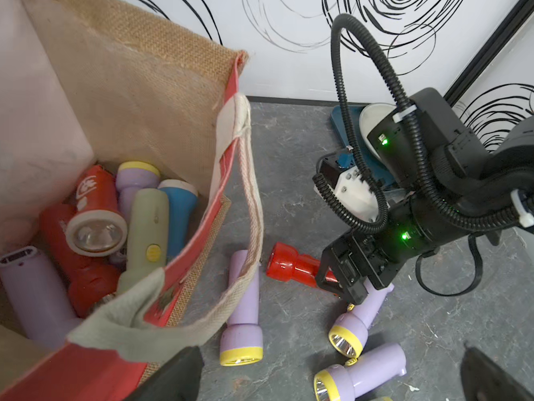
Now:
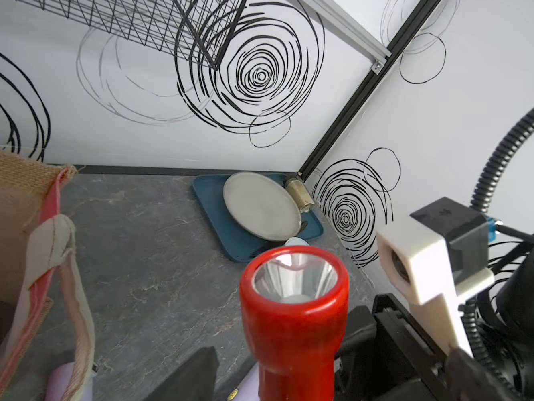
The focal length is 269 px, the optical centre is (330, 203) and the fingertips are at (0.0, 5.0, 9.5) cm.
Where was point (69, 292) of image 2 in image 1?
[245, 171]
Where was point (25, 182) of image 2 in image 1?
[212, 69]
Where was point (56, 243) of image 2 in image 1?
[237, 118]
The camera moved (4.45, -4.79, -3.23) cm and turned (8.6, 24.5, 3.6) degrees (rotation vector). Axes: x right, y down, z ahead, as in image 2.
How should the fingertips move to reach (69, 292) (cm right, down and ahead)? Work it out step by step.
Same point in image 1: (245, 171)
Lens distortion: small, but non-square pixels can throw off triangulation
Estimated depth: about 20.5 cm
Right of the camera: about -20.0 cm
Down from the camera: about 6.3 cm
From the fingertips = (right, down, depth) - fingertips = (-20.0, 6.3, 20.5) - (0.0, 5.0, 9.5) = (-20.0, 1.3, 11.0) cm
Between the fingers? no
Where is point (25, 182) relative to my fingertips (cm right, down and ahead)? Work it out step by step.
Same point in image 1: (212, 69)
Lens distortion: small, but non-square pixels can throw off triangulation
Estimated depth: about 20.0 cm
Right of the camera = (x - centre x) * depth / focal length = (25 - 330) * 20.0 / 269 = -22.7 cm
Down from the camera = (y - centre y) * depth / focal length = (182 - 203) * 20.0 / 269 = -1.6 cm
From the fingertips = (right, down, depth) - fingertips = (-22.7, -1.6, 20.0) - (0.0, 5.0, 9.5) = (-22.7, -6.6, 10.5) cm
Between the fingers? no
